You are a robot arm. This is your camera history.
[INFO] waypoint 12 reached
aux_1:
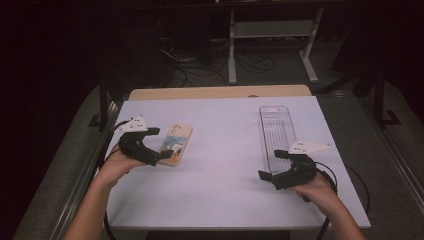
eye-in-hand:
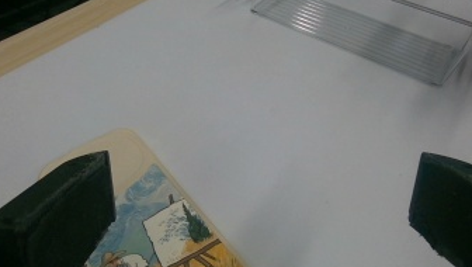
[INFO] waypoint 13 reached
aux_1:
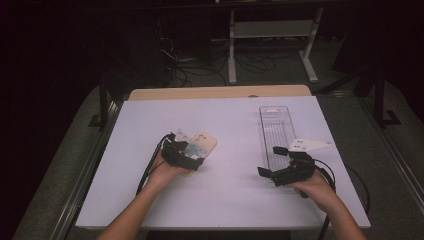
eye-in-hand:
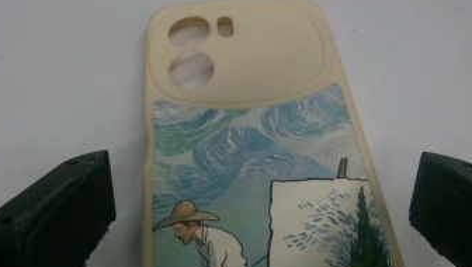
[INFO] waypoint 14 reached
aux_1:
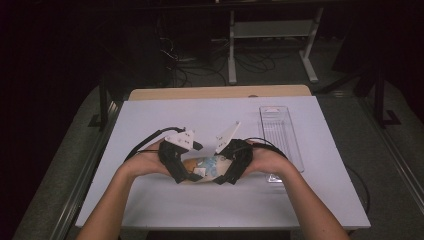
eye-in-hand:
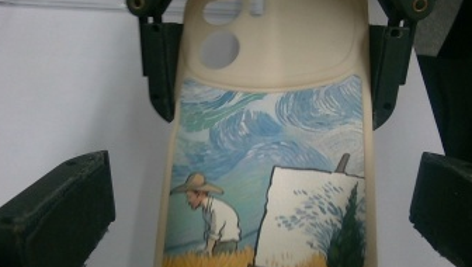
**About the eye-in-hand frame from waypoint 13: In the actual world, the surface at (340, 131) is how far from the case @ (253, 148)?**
approx. 3.4cm

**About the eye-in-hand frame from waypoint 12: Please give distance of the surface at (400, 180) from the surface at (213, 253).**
approx. 17.0cm

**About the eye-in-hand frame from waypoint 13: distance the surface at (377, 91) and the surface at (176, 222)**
approx. 10.3cm

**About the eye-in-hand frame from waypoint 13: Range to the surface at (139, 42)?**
approx. 15.0cm

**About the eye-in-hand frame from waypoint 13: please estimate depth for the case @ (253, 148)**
approx. 11.3cm

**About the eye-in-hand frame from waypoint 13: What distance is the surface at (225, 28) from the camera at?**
approx. 14.3cm

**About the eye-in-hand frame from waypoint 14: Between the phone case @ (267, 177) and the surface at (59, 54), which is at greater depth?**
the surface at (59, 54)

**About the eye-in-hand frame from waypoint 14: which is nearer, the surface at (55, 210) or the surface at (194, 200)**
the surface at (55, 210)

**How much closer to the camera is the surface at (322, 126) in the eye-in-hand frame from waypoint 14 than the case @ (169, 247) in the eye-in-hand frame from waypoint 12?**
8.3cm

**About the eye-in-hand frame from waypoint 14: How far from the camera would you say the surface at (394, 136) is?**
approx. 22.8cm

